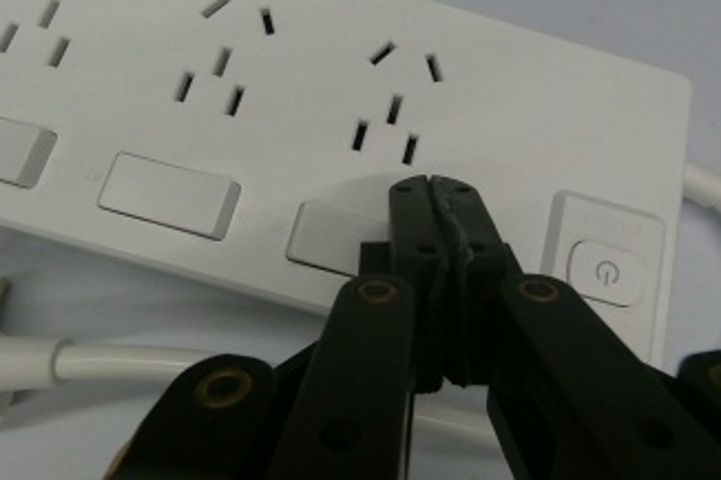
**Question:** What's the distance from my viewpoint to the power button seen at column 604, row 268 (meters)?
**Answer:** 0.112 meters

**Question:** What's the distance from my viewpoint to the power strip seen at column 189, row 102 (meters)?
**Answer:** 0.115 meters

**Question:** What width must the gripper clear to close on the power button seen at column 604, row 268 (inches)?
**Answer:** 0.5 inches

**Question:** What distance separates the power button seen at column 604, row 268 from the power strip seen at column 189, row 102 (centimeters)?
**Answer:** 10.6 centimeters

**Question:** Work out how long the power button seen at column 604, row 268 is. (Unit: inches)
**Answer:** 0.7 inches

